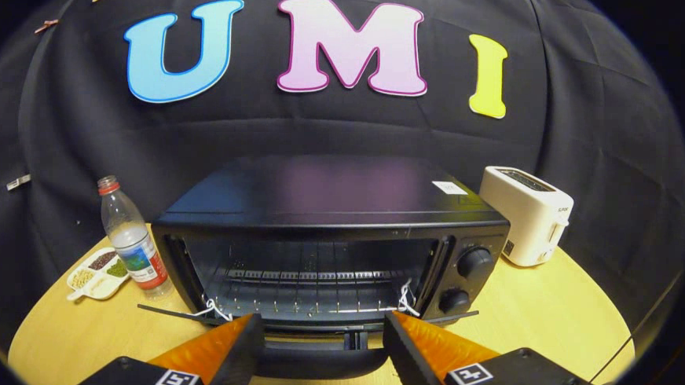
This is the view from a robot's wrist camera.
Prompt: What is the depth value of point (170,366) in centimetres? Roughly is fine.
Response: 6 cm.

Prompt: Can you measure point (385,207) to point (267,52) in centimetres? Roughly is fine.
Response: 51 cm.

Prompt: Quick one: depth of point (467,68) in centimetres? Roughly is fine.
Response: 57 cm.

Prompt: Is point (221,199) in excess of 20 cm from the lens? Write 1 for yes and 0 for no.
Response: 1

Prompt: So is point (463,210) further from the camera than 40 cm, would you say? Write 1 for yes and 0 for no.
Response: 0

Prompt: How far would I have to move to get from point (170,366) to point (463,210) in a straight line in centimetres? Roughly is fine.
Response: 26 cm.

